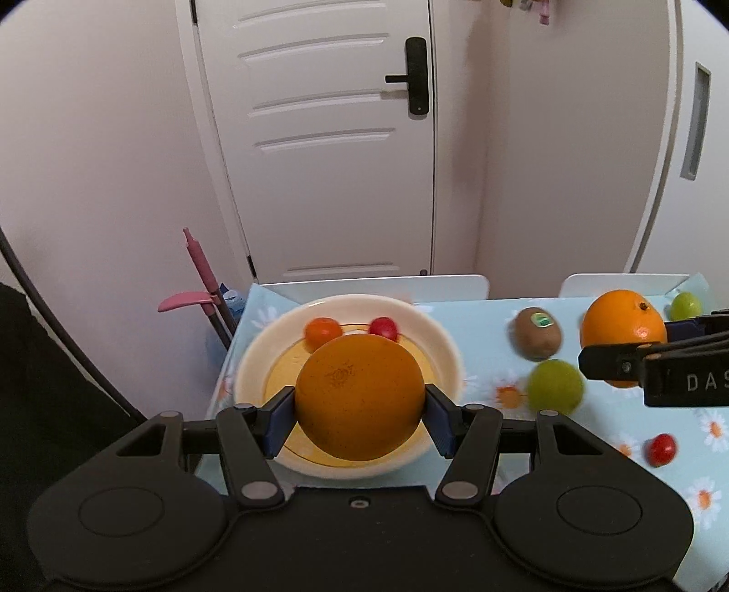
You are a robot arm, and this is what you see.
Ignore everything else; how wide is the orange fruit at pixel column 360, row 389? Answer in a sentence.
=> The span of the orange fruit at pixel column 360, row 389 from edge to edge is 5.3 cm.
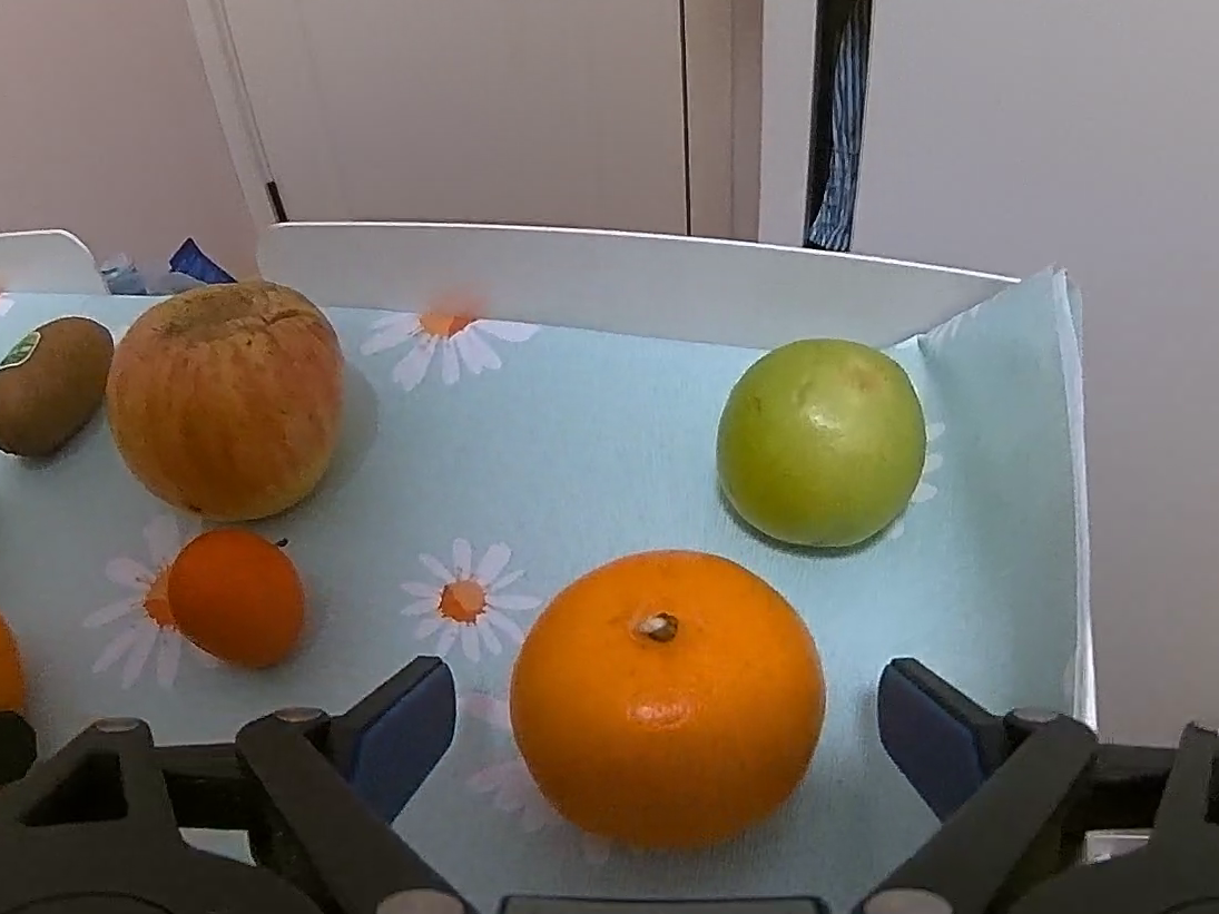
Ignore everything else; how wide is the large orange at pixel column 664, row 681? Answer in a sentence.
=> The span of the large orange at pixel column 664, row 681 from edge to edge is 4.9 cm.
